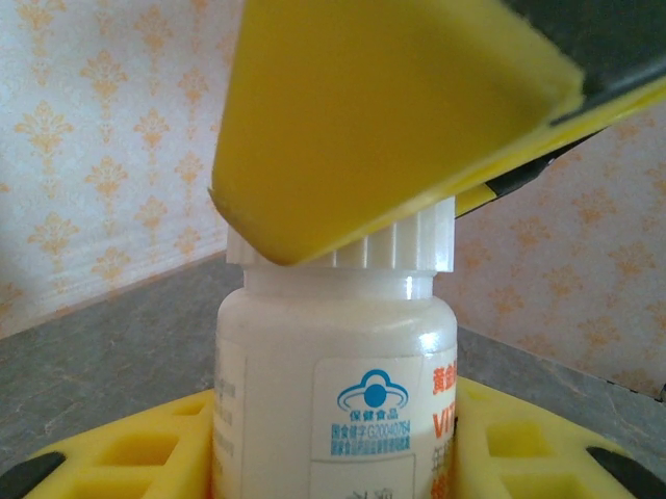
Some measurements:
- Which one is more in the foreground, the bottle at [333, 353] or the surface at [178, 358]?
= bottle at [333, 353]
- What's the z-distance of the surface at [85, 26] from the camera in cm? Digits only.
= 45.2
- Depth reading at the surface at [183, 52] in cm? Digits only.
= 57.3
